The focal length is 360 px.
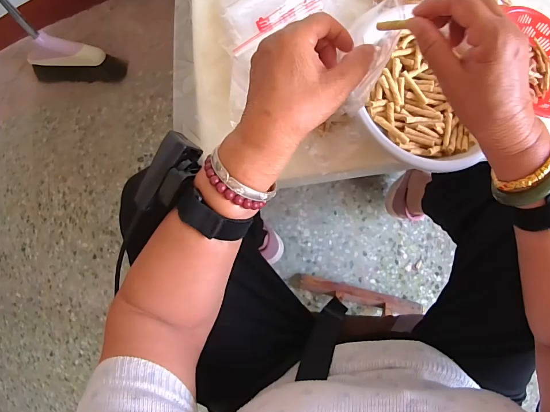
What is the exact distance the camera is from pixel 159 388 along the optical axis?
23.3cm

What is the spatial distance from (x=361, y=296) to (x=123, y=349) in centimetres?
64.4

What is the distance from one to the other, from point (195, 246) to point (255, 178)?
7.4cm

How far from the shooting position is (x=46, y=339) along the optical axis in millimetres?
920

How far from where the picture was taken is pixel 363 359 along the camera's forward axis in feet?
1.127

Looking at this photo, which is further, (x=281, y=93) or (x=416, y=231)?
(x=416, y=231)

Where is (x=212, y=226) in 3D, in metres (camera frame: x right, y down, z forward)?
(-0.048, 0.016, 0.269)

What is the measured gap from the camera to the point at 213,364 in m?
0.382

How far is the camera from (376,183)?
0.839 meters

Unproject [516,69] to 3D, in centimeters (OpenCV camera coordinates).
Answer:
(15.1, -8.5, 17.3)

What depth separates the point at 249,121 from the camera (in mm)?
252

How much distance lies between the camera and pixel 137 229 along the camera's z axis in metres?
0.309

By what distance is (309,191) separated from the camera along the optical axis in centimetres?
85.8

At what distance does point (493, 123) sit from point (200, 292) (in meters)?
0.262

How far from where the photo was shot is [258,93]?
0.817 ft

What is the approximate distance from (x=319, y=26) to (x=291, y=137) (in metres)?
0.089

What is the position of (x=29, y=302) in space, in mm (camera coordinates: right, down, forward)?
(-822, 330, 942)

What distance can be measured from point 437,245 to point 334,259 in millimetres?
263

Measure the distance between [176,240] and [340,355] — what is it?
0.214 m
